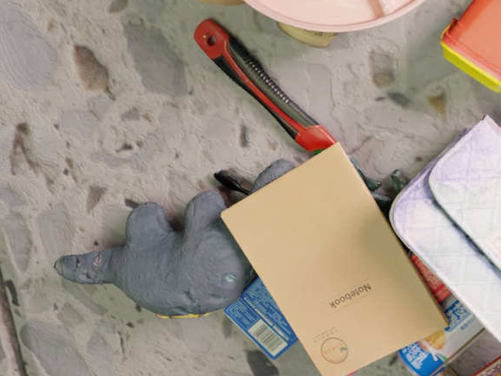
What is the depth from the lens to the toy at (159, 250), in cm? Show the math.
Edge pixels: (55, 269), (294, 166)
Real size parallel to the image plane ≈ 28.8 cm
Size in the image = √((294 - 55)² + (269 - 166)²) = 260 px
Focal length ≈ 790 px
Depth = focal length × real size / size in the image = 790 × 28.8 / 260 = 87.5 cm
